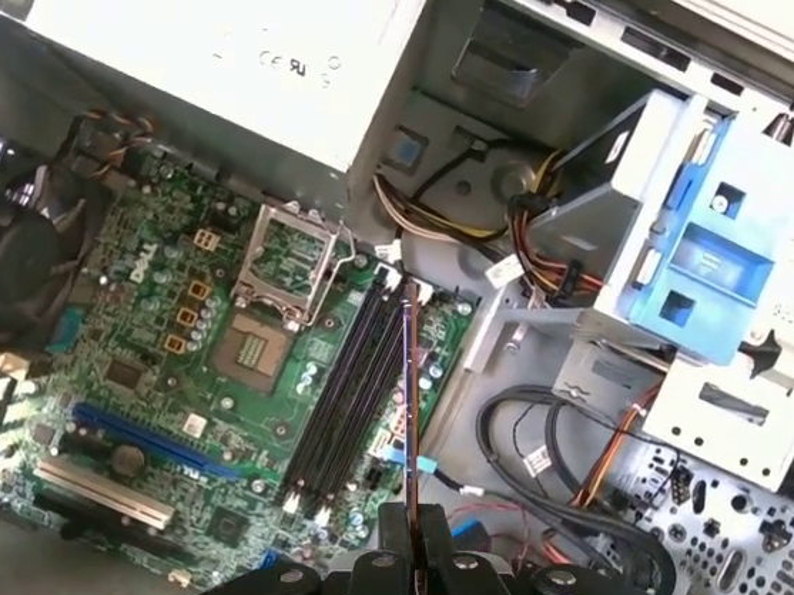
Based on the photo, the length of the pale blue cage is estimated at 82 millimetres.
